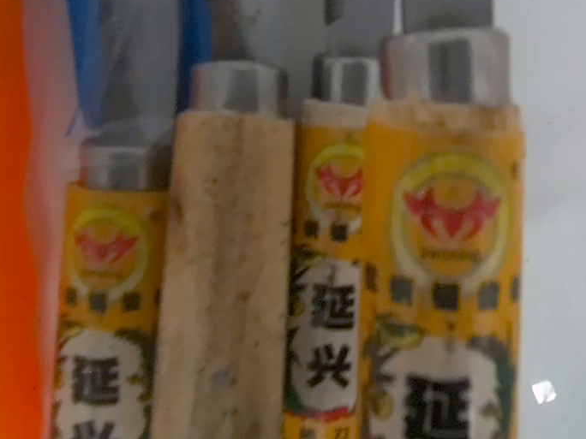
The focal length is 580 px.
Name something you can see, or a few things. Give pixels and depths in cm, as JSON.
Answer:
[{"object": "wood-handled sickle", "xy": [442, 254], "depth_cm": 6.2}]

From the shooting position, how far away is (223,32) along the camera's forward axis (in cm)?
10.6

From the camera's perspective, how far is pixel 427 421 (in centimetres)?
6.5

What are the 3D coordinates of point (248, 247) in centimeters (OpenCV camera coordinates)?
(-0.7, 0.4, 10.1)

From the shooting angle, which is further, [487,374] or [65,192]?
[65,192]

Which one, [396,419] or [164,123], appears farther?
[164,123]

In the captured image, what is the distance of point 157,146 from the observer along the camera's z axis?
108mm

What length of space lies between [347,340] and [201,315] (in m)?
0.028

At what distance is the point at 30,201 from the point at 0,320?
0.020 m

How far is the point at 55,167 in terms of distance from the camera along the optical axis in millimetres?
115

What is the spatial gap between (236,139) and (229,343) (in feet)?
0.104

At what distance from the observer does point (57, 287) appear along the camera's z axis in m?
0.119

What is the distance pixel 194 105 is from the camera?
0.103m

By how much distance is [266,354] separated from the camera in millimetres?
106

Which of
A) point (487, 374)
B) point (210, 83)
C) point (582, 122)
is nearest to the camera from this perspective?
point (487, 374)

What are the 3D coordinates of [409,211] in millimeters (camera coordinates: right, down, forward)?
(13, -1, 63)

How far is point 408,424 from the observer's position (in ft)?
0.217

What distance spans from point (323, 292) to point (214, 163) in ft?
0.101
